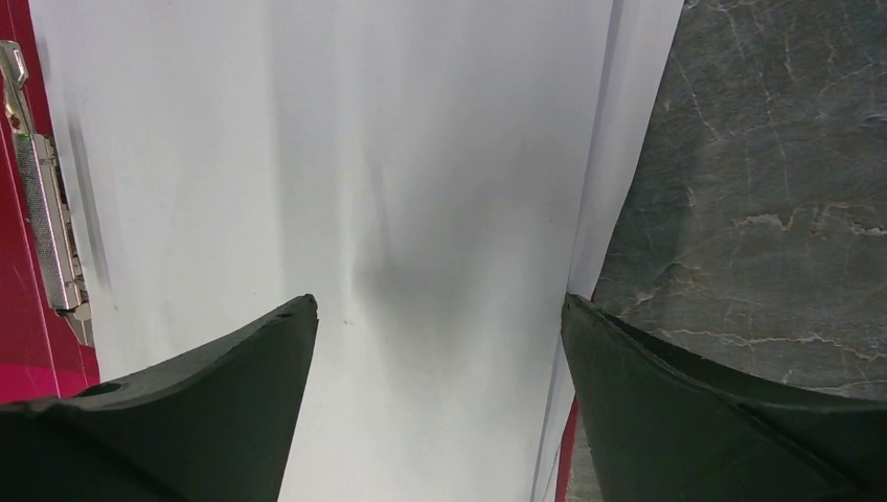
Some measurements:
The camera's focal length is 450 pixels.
| tool tip to the metal clip located at <35, 146> along axis | 58 mm |
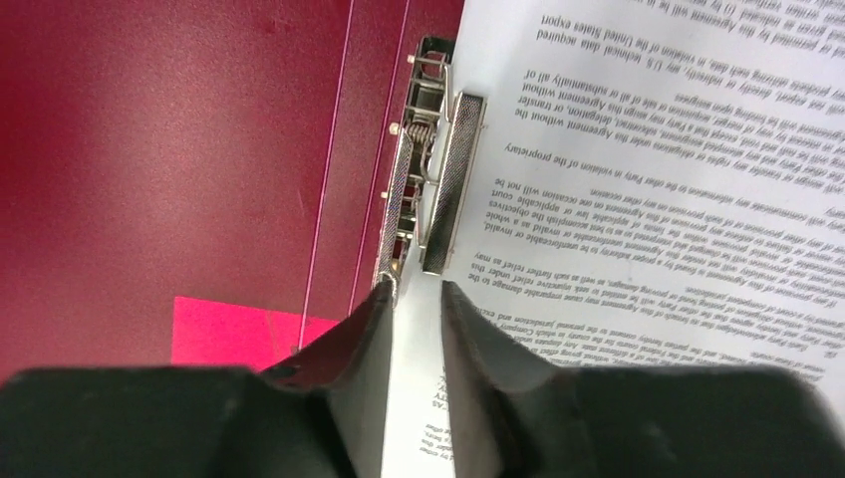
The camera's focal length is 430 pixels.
| tool tip to the red folder located at <197, 114> along axis | 53 mm |
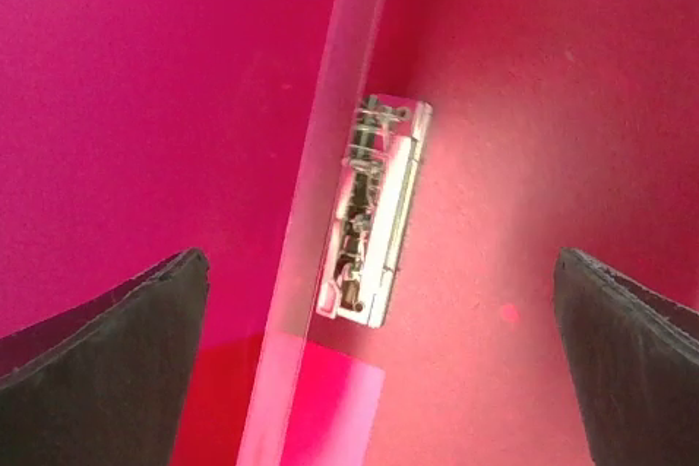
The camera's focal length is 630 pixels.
| tool tip to the metal clip located at <392, 119> along axis | 116 mm |
